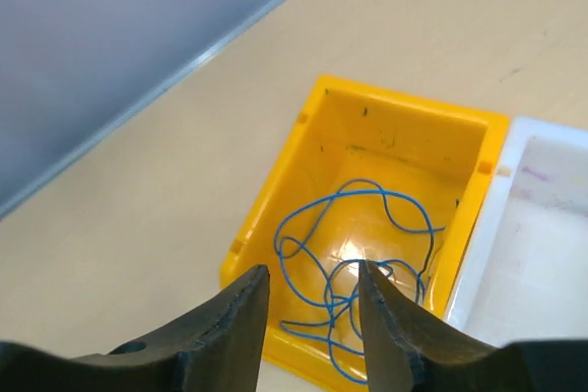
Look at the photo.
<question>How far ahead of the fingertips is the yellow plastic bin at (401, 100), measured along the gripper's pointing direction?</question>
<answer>About 12.4 centimeters</answer>
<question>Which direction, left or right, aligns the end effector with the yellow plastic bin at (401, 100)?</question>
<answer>Right</answer>
